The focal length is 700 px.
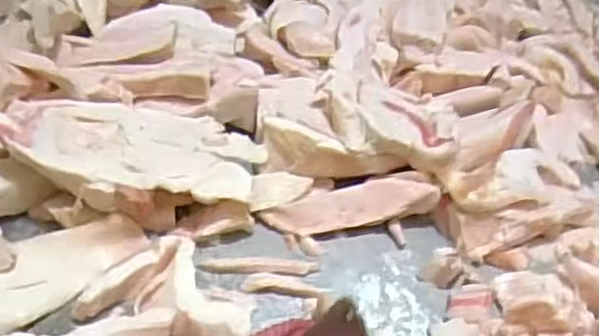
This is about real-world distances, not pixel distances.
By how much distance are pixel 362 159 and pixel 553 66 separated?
1.015 feet

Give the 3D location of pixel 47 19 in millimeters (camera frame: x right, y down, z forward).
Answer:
(-253, -149, 701)

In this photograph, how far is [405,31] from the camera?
33.21 inches

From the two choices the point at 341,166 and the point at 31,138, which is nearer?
the point at 31,138

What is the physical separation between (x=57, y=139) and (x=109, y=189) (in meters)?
0.072

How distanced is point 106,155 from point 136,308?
0.139 metres

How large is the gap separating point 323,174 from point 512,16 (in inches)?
15.02

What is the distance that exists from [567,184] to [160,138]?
1.320 ft

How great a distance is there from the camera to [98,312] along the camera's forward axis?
1.915 ft

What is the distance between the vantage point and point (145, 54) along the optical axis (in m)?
0.769

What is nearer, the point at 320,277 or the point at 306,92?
the point at 320,277

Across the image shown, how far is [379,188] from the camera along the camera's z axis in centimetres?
66.7

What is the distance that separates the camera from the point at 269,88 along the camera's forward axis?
74.2 cm

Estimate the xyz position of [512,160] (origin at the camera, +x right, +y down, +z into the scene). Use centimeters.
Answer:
(21.5, -0.8, 71.0)

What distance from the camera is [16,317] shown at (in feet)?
1.866

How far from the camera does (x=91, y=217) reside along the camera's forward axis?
0.630 metres

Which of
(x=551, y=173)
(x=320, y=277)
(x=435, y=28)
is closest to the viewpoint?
(x=320, y=277)

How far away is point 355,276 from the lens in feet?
2.118

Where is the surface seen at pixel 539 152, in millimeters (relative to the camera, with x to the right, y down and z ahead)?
(245, -15, 719)

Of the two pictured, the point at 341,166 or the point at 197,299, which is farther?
the point at 341,166

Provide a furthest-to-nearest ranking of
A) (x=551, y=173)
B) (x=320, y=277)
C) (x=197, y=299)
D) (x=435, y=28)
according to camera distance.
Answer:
1. (x=435, y=28)
2. (x=551, y=173)
3. (x=320, y=277)
4. (x=197, y=299)

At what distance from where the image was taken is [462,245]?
662 mm

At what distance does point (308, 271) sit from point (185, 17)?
13.59 inches
